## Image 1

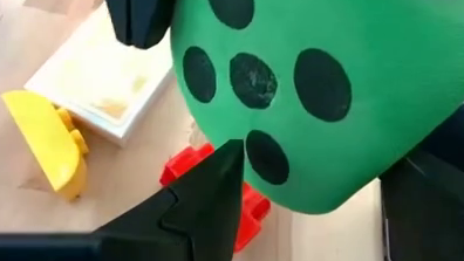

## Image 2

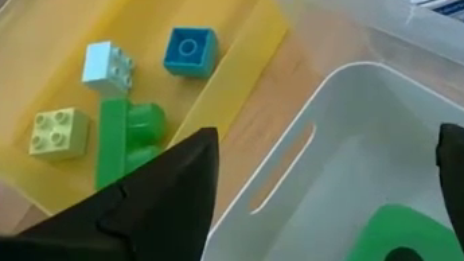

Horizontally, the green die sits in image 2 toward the right.
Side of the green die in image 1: right.
